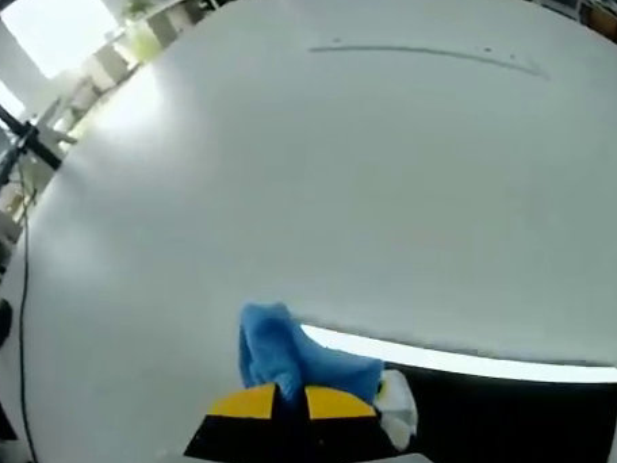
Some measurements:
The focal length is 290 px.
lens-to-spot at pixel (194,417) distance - 5 inches
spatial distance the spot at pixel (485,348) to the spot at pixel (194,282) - 7 inches
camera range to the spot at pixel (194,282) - 7 inches
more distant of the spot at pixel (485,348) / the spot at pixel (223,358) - the spot at pixel (223,358)
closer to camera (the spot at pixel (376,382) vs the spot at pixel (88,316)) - the spot at pixel (376,382)
